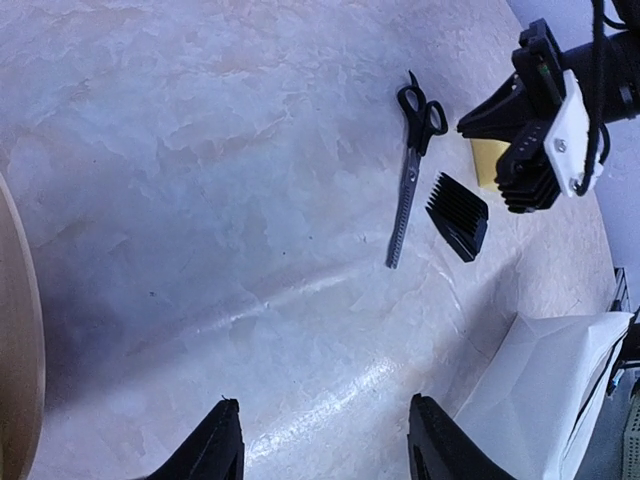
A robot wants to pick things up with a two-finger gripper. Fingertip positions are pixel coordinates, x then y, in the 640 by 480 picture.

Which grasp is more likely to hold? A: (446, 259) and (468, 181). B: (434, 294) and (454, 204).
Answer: A

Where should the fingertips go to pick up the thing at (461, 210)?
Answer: [[442, 262], [475, 184]]

